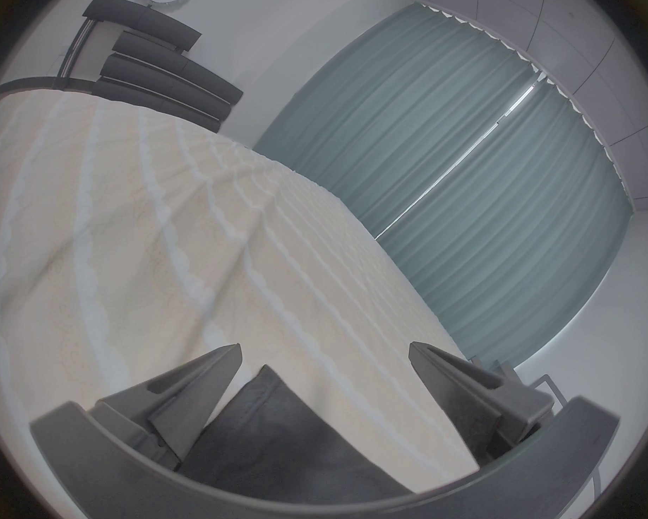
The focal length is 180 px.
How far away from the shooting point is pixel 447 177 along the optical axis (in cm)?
110.6

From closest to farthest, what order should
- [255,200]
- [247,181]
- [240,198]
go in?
[240,198], [255,200], [247,181]

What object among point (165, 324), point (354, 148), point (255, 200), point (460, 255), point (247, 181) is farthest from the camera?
point (354, 148)

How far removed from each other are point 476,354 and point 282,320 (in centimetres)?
177.0

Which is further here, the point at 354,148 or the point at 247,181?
the point at 354,148

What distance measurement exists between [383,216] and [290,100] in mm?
1582

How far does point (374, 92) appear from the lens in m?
1.207

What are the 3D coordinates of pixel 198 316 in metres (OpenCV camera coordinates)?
(-0.088, 0.040, 0.109)

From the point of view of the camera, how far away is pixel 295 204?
0.420m

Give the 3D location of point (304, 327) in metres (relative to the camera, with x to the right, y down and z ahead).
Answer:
(-0.021, 0.070, 0.181)

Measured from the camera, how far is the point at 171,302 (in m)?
0.099

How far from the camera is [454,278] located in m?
1.171

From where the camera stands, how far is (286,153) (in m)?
1.619

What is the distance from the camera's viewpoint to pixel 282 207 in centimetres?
34.9

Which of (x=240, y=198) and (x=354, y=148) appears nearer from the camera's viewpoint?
(x=240, y=198)

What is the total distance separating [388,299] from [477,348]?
1401 mm

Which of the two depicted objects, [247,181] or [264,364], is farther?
[247,181]

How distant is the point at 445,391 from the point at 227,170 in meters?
0.379

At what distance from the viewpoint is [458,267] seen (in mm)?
1150

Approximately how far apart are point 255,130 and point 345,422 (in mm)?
2246

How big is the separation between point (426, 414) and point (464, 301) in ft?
4.242

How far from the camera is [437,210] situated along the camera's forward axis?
1.171 meters

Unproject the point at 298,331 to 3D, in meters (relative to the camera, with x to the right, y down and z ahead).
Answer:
(-0.025, 0.071, 0.172)
